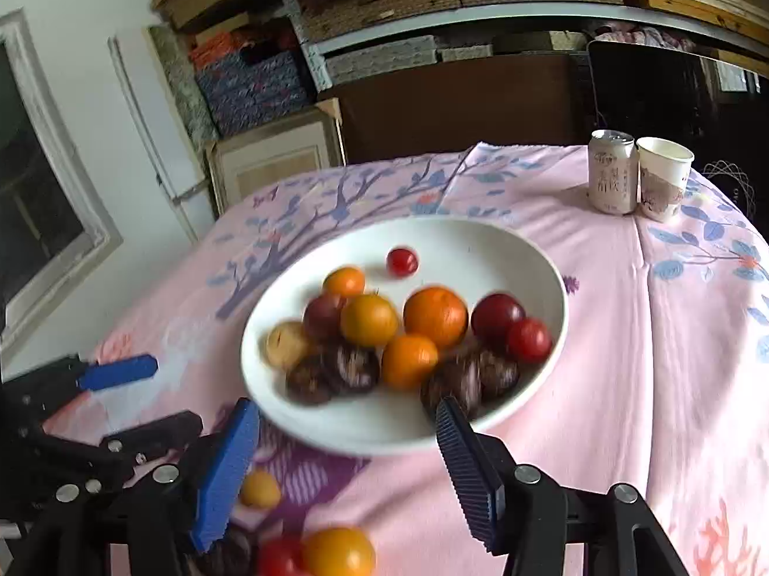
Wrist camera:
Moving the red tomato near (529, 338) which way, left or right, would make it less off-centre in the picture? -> left
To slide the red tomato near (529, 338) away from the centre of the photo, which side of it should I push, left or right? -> left
